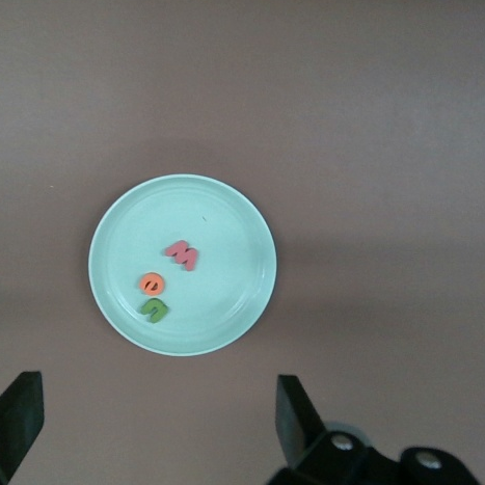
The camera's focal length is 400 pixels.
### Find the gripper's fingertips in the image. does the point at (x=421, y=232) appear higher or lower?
Higher.

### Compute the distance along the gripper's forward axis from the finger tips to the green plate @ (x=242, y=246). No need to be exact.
0.28 metres.

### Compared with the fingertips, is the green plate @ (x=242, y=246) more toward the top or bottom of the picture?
Top.

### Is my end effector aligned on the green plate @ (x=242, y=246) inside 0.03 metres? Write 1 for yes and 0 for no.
0

